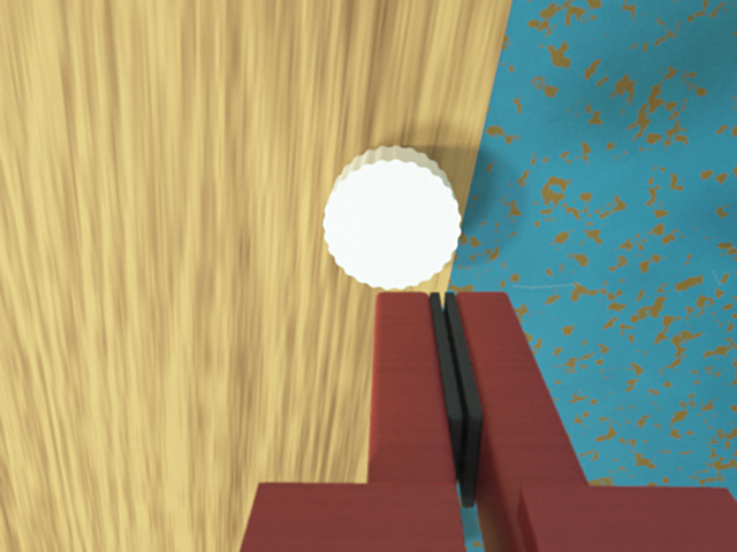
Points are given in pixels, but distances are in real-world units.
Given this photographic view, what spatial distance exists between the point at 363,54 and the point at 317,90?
18 millimetres

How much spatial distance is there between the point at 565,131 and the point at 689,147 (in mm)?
39

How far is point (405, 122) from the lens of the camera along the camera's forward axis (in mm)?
164

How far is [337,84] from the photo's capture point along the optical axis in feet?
0.53

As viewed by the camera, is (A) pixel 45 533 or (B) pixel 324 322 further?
(A) pixel 45 533

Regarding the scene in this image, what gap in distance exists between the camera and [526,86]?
158 mm

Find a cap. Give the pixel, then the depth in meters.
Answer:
(392, 217), 0.157 meters

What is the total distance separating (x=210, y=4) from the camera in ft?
0.50

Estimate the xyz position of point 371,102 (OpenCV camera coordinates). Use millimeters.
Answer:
(1, -54, 162)

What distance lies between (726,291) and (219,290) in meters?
0.18

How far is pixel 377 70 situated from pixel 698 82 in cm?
9.6

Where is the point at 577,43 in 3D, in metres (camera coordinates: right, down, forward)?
(0.061, -0.068, 0.152)

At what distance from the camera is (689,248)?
17.8 centimetres

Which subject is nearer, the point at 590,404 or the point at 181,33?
the point at 181,33

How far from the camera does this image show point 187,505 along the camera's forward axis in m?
0.24

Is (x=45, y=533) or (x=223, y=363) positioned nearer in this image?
(x=223, y=363)

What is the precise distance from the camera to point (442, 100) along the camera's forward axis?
0.16 m

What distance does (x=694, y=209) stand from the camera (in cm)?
17.2
